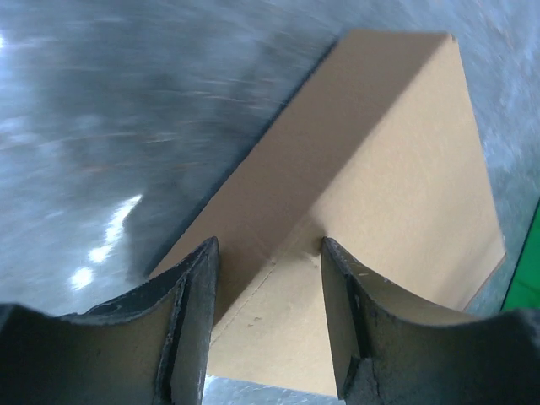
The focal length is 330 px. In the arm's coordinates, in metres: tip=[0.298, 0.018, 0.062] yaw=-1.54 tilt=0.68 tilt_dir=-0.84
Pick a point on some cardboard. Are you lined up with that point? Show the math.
Cardboard: at (369, 162)
Going straight down, the gripper lands at: (270, 246)
Offset right in the image ~ 0.043 m
Offset up in the image ~ 0.036 m
Image right, in the arm's axes = (cos(yaw), sin(yaw)) = (cos(-1.54), sin(-1.54)) = (0.031, -1.000)
Image up, in the arm's axes = (-sin(yaw), cos(yaw)) = (1.000, 0.031)
Move = offset right * image right + offset up * image up = 0.043 * (0.031, -1.000) + 0.036 * (1.000, 0.031) = (0.037, -0.042) m
Goal = tip + move = (0.298, 0.018) + (0.037, -0.042) = (0.335, -0.024) m
Distance to move = sqrt(0.037**2 + (-0.042)**2) = 0.056 m
Lined up (within 0.02 m)? 0.056 >= 0.02, so no
